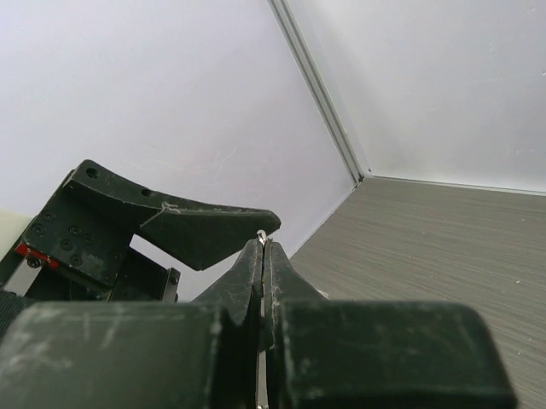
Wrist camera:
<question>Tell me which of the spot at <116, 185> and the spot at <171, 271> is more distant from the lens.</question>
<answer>spot at <171, 271></answer>
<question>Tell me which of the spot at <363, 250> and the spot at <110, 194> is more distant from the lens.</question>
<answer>spot at <363, 250></answer>
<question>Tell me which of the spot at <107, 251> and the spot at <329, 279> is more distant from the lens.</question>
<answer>spot at <329, 279></answer>
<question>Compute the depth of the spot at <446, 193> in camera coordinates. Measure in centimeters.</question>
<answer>77</answer>
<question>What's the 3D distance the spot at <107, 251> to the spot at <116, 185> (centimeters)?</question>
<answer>4</answer>
